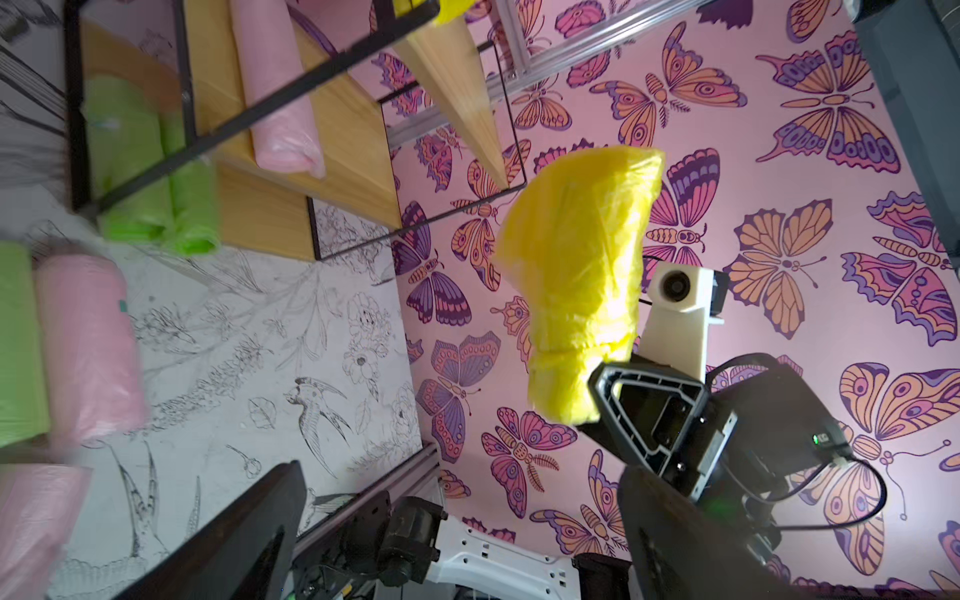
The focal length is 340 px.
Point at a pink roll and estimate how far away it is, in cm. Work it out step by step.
Pixel: (91, 357)
Edge pixels: (82, 255), (100, 437)
Apparent span = √((100 - 82)² + (437 - 255)²) = 183 px
Real span ≈ 13.9 cm
Distance = focal length × real span / apparent span = 340 × 13.9 / 183 = 25.8 cm
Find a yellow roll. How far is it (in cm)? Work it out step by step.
Pixel: (568, 257)
Edge pixels: (544, 416), (589, 149)
Apparent span = √((589 - 544)² + (416 - 149)²) = 271 px
Real span ≈ 13.7 cm
Distance = focal length × real span / apparent span = 340 × 13.7 / 271 = 17.2 cm
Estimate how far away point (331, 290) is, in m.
0.598
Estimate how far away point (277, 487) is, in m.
0.083
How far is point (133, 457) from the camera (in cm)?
30.8
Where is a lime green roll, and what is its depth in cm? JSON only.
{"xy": [195, 238], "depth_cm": 34.8}
